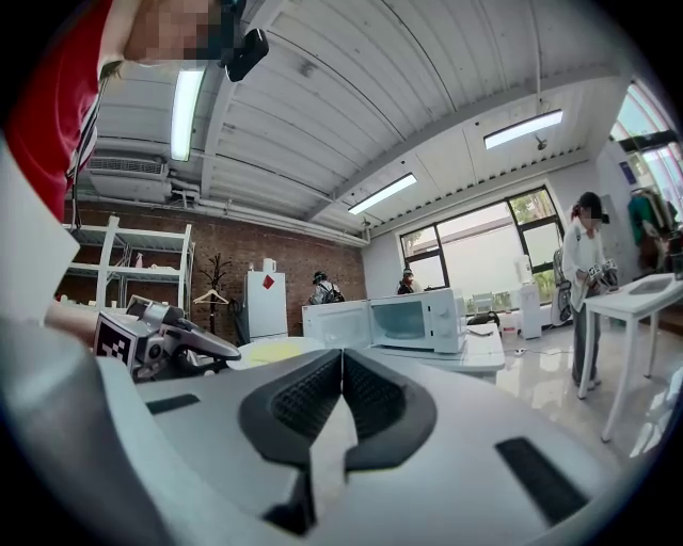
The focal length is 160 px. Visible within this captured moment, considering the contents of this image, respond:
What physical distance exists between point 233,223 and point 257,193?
0.636 meters

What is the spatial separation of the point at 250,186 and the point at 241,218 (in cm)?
51.3

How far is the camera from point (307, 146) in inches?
64.24

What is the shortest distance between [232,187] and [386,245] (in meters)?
3.468

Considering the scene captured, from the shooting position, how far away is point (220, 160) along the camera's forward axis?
1432 millimetres

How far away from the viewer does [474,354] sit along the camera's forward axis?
42.2 cm

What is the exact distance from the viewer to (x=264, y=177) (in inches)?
79.50

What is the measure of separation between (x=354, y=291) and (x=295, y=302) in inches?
64.61

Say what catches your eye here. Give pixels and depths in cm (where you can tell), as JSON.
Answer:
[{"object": "plate", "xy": [272, 352]}, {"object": "microwave", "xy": [411, 320], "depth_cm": 86.3}]

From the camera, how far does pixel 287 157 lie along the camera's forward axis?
173.5 cm

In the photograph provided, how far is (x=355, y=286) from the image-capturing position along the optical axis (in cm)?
403.1

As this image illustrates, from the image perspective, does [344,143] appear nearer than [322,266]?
Yes

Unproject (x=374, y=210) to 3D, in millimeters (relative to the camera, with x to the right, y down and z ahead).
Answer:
(702, -1226, 3245)

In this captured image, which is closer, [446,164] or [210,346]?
[210,346]

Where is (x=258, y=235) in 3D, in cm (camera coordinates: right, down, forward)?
(-142.6, -58.2, 258.8)

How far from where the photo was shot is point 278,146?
1556mm

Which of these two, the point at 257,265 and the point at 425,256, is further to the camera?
the point at 425,256

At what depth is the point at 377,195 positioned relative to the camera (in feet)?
7.062
